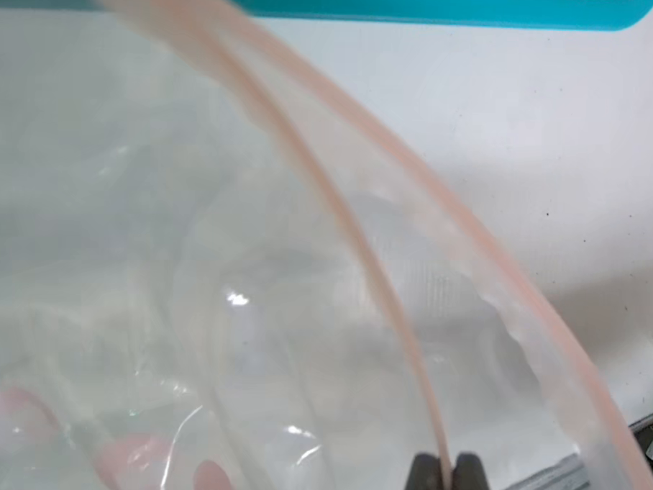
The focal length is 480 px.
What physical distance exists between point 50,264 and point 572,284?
1.086ft

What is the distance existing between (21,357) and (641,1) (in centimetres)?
28.1

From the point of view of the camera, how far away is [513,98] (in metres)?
0.280

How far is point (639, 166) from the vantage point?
341 mm

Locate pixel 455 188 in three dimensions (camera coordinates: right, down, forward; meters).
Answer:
(0.080, -0.033, 0.287)

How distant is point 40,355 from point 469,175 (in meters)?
0.222

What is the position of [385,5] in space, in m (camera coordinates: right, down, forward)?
(0.017, -0.063, 0.132)

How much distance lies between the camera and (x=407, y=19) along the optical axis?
13.5 cm

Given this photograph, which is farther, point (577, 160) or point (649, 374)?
point (649, 374)

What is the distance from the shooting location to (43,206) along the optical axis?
21.8 centimetres

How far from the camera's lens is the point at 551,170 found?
30.9 cm

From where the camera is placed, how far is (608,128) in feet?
1.035

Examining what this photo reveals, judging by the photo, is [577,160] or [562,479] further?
[562,479]

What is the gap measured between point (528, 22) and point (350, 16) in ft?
0.213

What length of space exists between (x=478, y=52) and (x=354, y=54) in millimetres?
77

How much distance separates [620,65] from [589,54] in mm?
35

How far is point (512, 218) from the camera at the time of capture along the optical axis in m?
0.312

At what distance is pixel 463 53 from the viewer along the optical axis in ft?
0.846

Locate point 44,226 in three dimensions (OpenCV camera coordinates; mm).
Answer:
(-105, -8, 220)

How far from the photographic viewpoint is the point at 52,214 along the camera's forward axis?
219 mm
